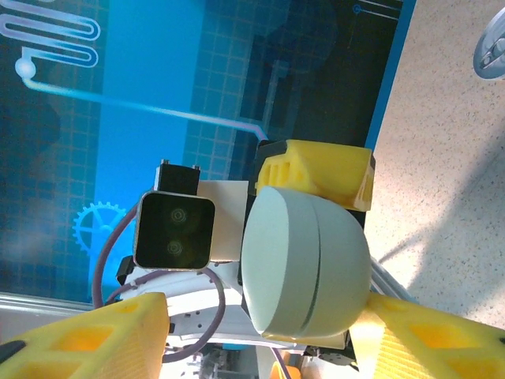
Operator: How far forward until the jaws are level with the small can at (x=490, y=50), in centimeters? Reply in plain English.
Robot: Ignoring sideways offset, the small can at (x=490, y=50) is ahead of the fingertips along the tool axis by 28 cm.
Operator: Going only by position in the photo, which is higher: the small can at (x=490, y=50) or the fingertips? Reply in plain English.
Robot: In the photo, the small can at (x=490, y=50) appears higher than the fingertips.
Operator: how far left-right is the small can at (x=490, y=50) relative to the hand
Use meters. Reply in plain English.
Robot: The sideways correction needed to align the end effector with the small can at (x=490, y=50) is 0.24 m right.
